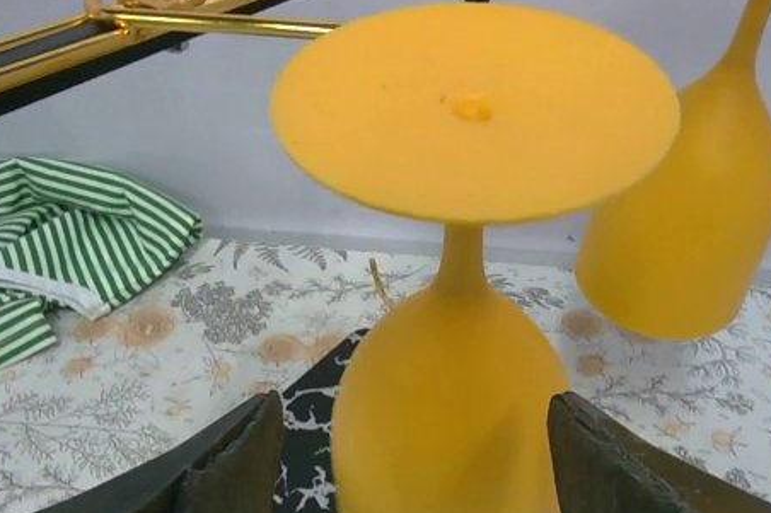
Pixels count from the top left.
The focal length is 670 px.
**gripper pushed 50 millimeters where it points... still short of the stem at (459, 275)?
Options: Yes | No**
No

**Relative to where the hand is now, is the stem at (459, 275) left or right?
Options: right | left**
right

